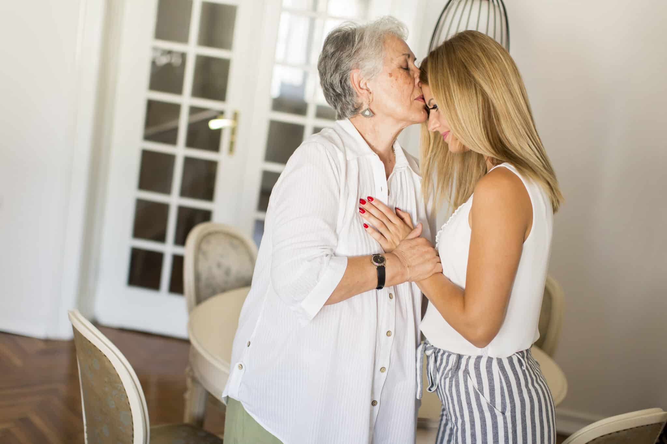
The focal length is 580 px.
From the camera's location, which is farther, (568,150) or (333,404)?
(568,150)

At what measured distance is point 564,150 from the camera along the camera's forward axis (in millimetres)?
3211

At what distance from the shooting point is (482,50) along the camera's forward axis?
138cm

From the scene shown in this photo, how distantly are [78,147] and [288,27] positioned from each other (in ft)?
4.75

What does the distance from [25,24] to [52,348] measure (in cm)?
189

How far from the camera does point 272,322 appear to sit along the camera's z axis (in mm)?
1411

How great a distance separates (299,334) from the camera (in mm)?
1380

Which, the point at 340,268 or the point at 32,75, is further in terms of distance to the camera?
the point at 32,75

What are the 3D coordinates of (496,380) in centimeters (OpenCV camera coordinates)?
(37, 36, 132)

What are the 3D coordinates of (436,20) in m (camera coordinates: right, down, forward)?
(0.57, -1.12, 3.23)

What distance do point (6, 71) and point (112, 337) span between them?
1.71 meters

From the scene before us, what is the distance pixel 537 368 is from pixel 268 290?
2.21 feet

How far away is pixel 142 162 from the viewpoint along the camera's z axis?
3.77m

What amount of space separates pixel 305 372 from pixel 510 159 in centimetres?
69

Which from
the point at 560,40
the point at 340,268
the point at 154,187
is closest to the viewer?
the point at 340,268

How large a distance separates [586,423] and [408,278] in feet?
8.44

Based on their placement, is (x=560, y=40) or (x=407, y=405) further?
(x=560, y=40)

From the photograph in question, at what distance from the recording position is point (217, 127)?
3.73 meters

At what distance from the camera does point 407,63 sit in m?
1.58

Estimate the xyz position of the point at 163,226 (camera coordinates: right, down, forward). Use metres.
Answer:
(-1.12, 0.03, 3.86)

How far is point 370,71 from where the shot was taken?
5.02ft

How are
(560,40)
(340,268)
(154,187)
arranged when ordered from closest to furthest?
(340,268) → (560,40) → (154,187)

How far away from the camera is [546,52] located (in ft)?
10.4
